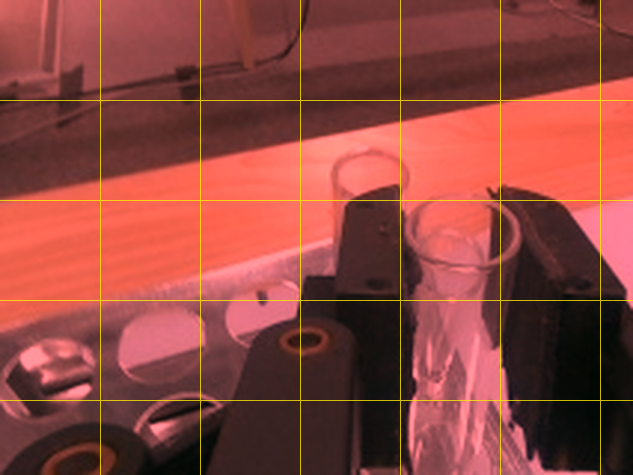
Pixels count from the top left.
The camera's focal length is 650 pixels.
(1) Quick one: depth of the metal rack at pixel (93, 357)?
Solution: 0.5 ft
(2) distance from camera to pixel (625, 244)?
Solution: 0.8 ft
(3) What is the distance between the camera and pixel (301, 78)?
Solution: 4.9 ft
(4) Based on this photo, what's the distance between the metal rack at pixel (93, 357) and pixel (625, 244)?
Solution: 0.7 ft
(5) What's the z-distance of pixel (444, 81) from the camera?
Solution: 4.8 ft
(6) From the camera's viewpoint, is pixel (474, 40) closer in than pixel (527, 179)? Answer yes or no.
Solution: no
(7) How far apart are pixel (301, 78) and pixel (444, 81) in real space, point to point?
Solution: 1.1 ft
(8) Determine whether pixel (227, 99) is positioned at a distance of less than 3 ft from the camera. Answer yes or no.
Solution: no
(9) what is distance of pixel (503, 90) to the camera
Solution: 4.7 ft
